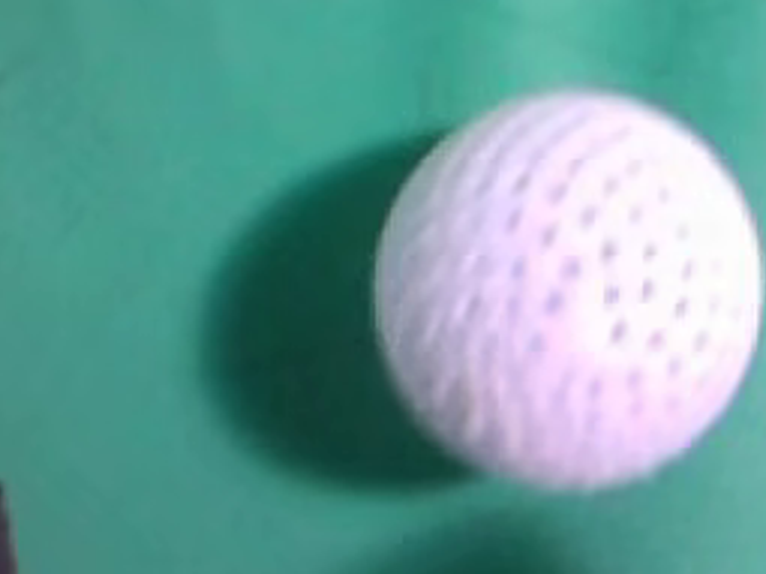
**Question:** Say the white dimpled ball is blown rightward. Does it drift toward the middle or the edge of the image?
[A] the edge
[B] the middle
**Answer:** A

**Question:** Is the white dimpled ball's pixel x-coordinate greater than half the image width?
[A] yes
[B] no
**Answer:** A

